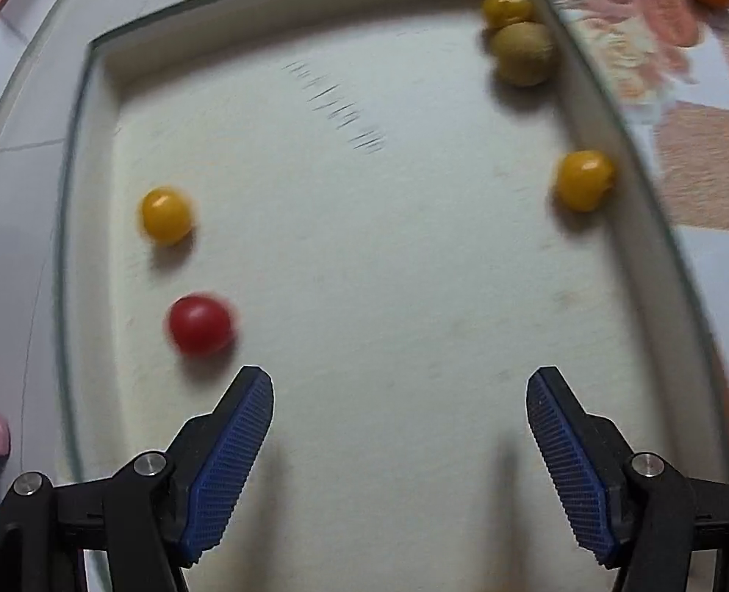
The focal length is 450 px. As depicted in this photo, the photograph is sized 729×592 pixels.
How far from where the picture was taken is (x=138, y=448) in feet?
0.511

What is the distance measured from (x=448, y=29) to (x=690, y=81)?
124mm

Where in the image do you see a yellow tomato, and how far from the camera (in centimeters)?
(165, 214), 15.3 centimeters

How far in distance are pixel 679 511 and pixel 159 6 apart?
1434 millimetres

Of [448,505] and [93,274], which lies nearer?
[448,505]

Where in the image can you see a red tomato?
(200, 325)

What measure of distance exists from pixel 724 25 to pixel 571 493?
0.878ft

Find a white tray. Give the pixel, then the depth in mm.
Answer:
(101, 268), 167 mm

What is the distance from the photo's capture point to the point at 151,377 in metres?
0.160

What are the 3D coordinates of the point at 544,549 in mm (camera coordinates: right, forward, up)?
(60, 131, -89)

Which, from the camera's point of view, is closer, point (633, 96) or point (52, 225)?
point (633, 96)

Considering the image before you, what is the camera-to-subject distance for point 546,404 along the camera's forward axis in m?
0.100

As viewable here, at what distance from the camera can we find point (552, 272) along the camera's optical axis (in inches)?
5.92

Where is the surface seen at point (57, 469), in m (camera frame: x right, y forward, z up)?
(-0.142, 0.163, -0.083)

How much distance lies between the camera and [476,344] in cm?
14.8

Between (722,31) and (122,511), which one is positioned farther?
(722,31)

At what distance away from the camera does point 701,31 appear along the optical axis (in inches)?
6.50

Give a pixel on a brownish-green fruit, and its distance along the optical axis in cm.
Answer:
(524, 53), 14.9 cm

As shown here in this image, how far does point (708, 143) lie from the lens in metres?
0.154

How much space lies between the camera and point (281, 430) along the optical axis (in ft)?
0.492

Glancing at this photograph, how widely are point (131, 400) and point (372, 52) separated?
0.177 metres
